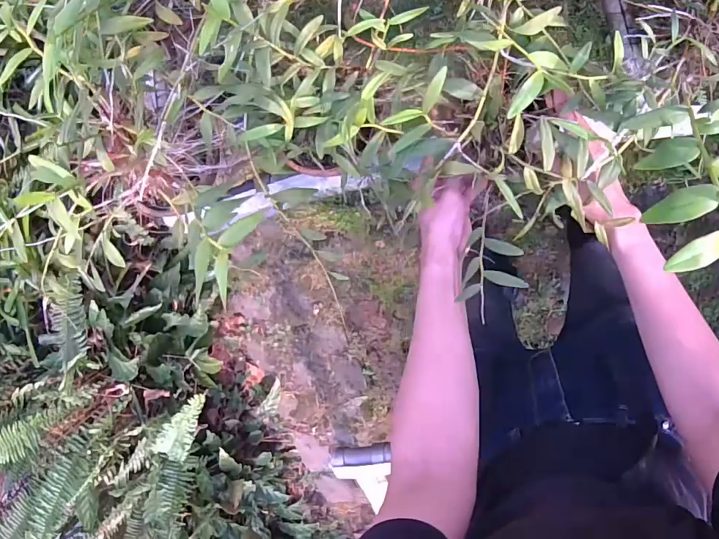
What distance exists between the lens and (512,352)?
1.979 ft

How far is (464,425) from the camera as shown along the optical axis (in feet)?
1.316

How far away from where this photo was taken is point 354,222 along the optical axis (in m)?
1.315

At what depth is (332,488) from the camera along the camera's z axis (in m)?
1.659

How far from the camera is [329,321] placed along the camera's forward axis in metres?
1.424

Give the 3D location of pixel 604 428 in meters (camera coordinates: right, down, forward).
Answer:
(0.274, 0.182, 0.435)

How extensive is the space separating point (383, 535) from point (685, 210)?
1.071ft

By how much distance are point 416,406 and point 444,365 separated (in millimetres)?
52

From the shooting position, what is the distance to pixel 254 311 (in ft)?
4.794

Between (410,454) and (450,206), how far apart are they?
272mm

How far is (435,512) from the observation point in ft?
1.130

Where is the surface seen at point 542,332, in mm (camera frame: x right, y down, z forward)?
(558, 190, 1296)

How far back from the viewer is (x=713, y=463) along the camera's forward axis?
279 mm

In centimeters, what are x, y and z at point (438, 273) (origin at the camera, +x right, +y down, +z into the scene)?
(8.6, 0.5, 48.8)

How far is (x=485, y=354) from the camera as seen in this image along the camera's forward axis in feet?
1.994

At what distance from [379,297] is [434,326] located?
35.49 inches
